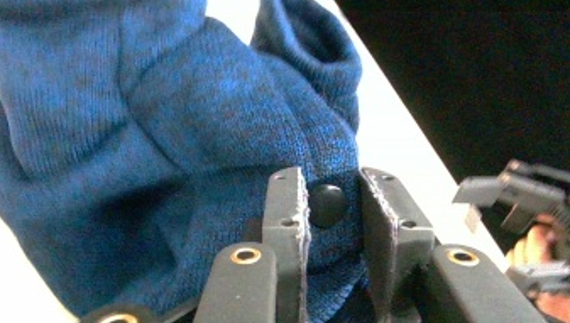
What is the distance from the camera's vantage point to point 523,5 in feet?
3.244

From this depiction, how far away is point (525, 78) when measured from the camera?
1.014 m

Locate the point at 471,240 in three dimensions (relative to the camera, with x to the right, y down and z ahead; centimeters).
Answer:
(20.9, 8.9, 39.9)

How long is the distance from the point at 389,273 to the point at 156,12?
11.7 cm

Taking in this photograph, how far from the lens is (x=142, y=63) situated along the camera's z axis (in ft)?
0.452

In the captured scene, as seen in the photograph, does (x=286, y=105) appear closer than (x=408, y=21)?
Yes

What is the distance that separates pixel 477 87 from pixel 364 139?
0.896 metres

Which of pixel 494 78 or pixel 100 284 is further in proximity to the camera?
pixel 494 78

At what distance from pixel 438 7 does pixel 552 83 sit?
1.263 ft

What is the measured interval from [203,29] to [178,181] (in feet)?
0.198

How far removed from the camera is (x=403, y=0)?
3.735 ft

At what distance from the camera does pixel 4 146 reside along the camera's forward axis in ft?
0.491

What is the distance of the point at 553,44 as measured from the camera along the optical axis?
3.176ft

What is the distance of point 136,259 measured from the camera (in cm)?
15.6

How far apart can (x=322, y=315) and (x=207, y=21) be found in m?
0.119

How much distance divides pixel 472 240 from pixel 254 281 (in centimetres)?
40.9

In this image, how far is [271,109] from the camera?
0.392ft

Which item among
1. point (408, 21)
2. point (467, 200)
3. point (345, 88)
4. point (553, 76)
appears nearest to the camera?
point (345, 88)

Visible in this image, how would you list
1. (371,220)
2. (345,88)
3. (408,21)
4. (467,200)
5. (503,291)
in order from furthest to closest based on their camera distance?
(408,21), (467,200), (345,88), (371,220), (503,291)

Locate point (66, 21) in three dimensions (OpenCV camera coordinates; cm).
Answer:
(-7.5, -4.8, 12.9)

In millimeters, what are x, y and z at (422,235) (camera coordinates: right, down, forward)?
(29, 16, 75)

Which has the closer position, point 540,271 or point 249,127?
point 249,127

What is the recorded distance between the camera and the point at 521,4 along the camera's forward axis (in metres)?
0.991
